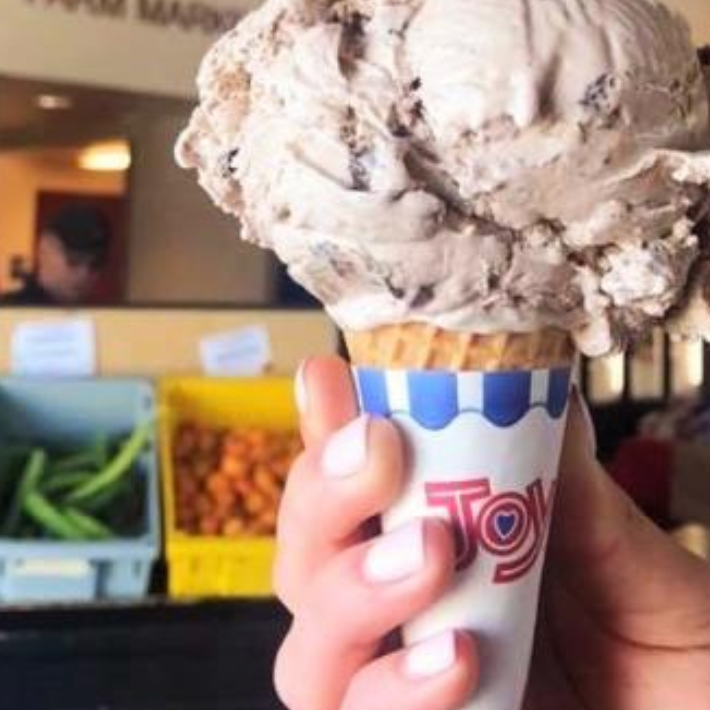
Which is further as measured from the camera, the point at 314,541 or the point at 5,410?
the point at 5,410

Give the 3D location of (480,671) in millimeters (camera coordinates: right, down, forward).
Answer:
(97, 243, 946)

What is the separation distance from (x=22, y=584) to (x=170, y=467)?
35 centimetres

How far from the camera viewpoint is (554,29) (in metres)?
0.89

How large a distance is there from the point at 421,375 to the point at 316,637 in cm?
21

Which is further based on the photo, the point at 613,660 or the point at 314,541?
the point at 613,660

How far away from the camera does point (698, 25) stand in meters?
10.8

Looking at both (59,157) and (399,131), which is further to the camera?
(59,157)

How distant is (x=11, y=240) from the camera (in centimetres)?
664

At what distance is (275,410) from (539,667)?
4.62 feet

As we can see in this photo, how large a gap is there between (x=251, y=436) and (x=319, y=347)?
386 millimetres

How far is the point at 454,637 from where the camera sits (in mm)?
904

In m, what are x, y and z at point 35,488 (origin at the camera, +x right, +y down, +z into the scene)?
(-0.58, 0.24, 2.30)

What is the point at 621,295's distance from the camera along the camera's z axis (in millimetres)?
935

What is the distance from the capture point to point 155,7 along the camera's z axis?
21.4 ft

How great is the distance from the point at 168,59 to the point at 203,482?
4657mm

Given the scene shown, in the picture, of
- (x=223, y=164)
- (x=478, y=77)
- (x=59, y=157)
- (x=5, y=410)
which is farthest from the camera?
(x=59, y=157)

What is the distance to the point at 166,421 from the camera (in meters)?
2.44

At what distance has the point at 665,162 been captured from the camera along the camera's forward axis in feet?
2.95

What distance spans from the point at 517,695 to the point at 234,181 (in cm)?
49

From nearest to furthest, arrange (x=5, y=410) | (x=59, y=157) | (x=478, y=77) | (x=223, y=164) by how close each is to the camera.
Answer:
1. (x=478, y=77)
2. (x=223, y=164)
3. (x=5, y=410)
4. (x=59, y=157)

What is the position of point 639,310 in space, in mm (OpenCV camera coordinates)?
(225, -35, 957)

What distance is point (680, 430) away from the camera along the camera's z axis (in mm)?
7171
